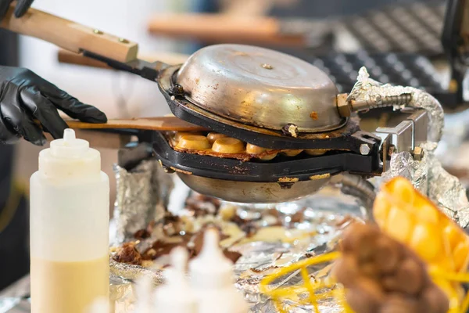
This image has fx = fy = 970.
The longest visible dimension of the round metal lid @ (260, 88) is 17.2 cm.
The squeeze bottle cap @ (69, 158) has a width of 4.4 cm.
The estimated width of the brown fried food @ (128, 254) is 2.8 cm.
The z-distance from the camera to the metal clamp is 106.1 cm.
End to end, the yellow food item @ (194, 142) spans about 3.5 cm.
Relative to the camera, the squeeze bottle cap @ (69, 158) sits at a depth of 88.8 cm.
